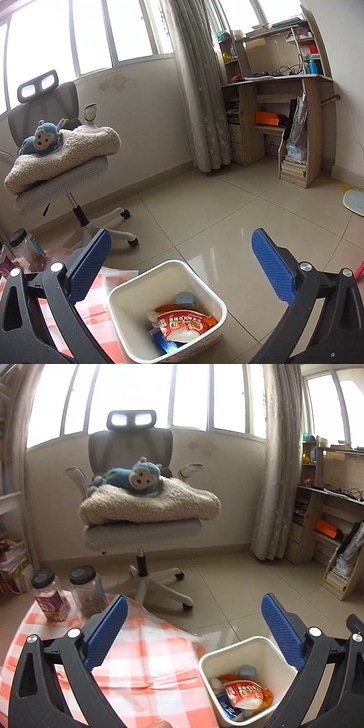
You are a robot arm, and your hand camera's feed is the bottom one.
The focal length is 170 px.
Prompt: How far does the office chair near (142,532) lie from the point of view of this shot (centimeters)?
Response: It's roughly 58.1cm from the lens.

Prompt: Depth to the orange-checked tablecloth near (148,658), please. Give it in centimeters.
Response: Estimated at 37.3cm.

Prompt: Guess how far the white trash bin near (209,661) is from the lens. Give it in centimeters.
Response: Roughly 38.4cm.

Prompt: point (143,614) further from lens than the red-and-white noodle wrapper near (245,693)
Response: yes

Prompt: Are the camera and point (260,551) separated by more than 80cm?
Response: yes

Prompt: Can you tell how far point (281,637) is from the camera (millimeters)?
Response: It's about 75mm away.

